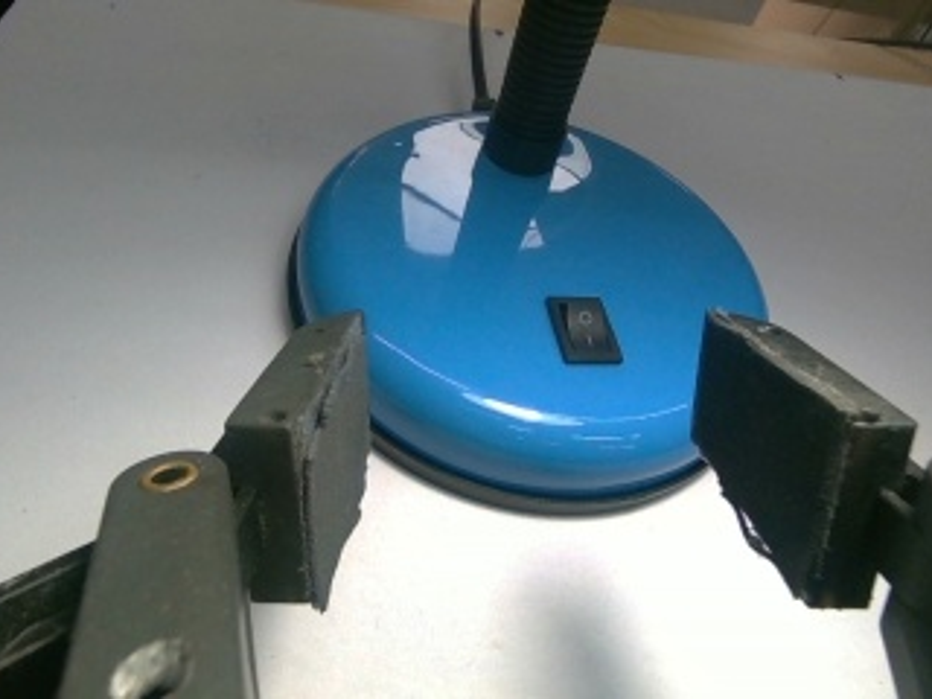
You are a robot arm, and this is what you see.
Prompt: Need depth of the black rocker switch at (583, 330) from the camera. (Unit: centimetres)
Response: 15.8 centimetres

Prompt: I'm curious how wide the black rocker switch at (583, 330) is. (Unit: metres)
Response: 0.015 metres

